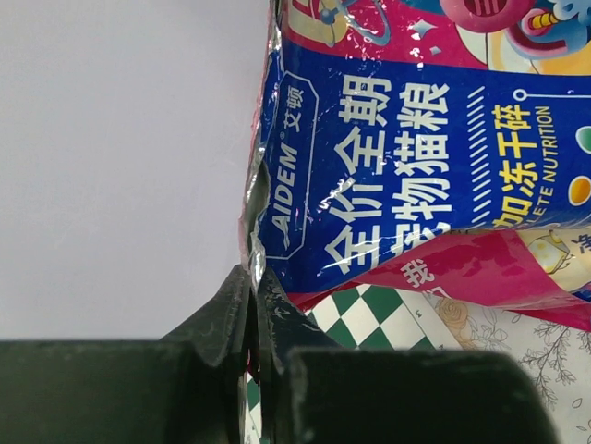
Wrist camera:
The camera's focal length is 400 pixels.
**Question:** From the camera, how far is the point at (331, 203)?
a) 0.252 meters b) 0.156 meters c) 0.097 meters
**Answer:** b

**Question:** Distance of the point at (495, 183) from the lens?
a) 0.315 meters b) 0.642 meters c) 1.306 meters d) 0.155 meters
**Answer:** d

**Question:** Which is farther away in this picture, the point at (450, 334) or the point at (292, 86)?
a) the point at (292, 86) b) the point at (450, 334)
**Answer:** b

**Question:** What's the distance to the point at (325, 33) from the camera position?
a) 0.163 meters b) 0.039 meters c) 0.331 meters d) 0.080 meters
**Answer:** a

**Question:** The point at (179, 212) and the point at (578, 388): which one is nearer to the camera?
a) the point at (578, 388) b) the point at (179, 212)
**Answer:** a

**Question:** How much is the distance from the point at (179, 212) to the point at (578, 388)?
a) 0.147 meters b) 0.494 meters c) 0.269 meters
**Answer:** b

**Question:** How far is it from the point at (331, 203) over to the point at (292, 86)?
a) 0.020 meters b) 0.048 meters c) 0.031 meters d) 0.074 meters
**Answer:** b

